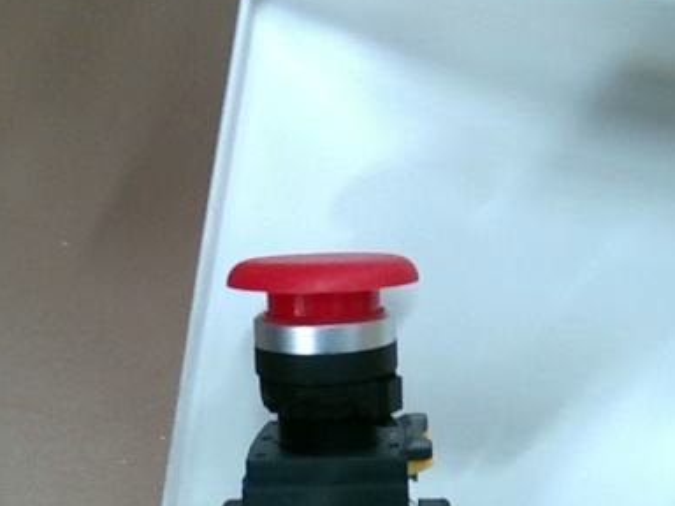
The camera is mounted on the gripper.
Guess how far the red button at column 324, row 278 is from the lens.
about 5.5 in
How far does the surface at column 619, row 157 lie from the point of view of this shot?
about 9.8 in
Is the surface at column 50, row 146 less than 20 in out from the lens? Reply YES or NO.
YES
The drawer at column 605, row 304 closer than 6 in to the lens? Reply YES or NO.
NO
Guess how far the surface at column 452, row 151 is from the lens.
about 9.8 in
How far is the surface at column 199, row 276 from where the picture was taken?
about 12.9 in
